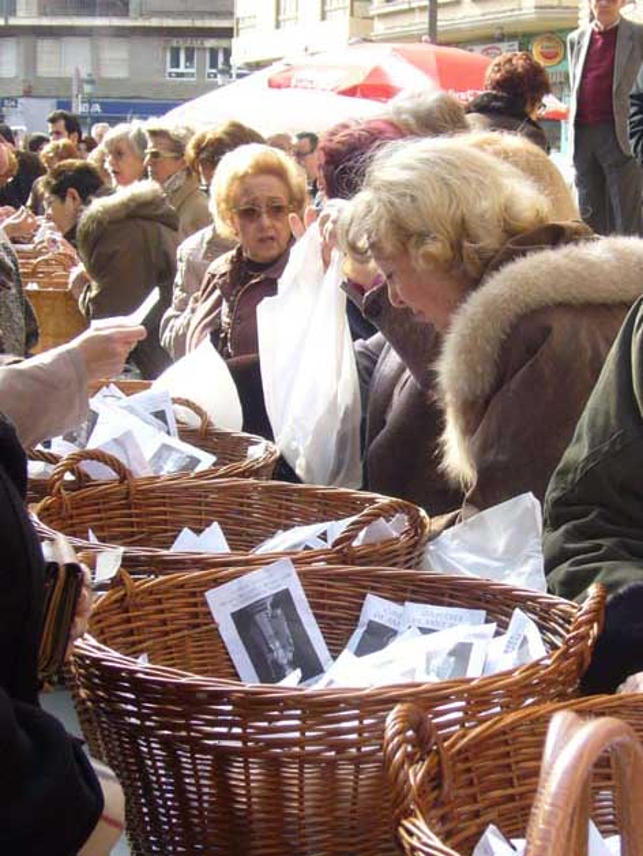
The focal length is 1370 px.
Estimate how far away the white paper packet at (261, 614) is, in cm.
204.7
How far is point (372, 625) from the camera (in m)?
2.109
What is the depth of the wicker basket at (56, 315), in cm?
608.6
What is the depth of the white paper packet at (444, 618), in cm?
204.9
